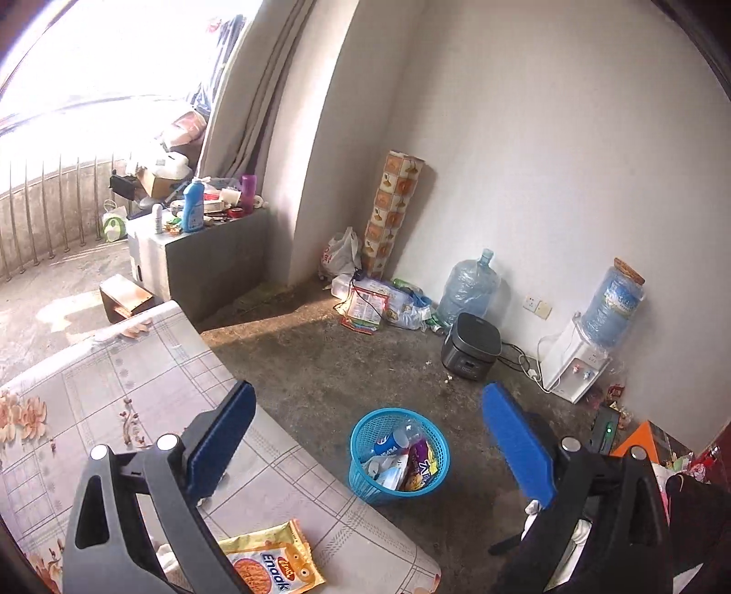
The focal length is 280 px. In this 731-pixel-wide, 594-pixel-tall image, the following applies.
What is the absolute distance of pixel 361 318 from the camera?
1.349 metres

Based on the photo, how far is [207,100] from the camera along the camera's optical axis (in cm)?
113.2

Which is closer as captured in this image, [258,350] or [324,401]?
[324,401]

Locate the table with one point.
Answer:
(114, 389)

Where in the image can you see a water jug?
(468,288)

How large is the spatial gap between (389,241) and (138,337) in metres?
1.403

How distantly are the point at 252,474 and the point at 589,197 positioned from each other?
5.574ft

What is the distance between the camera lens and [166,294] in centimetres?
83.6

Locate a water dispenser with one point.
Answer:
(585, 361)

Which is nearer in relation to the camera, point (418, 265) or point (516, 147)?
point (516, 147)

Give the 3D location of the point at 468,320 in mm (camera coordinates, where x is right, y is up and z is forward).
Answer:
(474, -59, 1246)

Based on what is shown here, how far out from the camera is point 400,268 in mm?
1748

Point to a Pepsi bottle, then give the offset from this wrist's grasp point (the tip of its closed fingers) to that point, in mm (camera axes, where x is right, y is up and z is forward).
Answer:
[389, 446], offset (61, -330, 552)

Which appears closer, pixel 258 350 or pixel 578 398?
pixel 258 350

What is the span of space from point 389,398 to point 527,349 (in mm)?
1035

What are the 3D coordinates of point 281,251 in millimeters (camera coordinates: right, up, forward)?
(-426, 285, 1352)

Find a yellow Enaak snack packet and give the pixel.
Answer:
(270, 564)

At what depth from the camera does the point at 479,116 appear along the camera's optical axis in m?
1.165

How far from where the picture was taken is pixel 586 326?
3.726 feet

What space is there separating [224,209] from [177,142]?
23.19 inches

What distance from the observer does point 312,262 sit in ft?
4.961

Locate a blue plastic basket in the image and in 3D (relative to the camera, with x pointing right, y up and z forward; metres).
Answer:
[366,432], at (0.000, -0.320, 0.679)

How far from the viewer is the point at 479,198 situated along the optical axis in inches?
53.47
